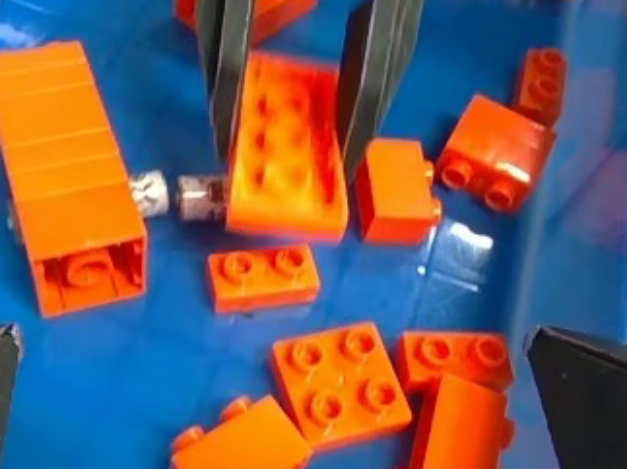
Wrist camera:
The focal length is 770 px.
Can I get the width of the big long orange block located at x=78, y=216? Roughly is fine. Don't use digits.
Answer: three centimetres
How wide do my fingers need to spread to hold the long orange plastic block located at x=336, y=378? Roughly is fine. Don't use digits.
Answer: three centimetres
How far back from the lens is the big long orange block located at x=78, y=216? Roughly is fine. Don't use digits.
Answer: eighteen centimetres
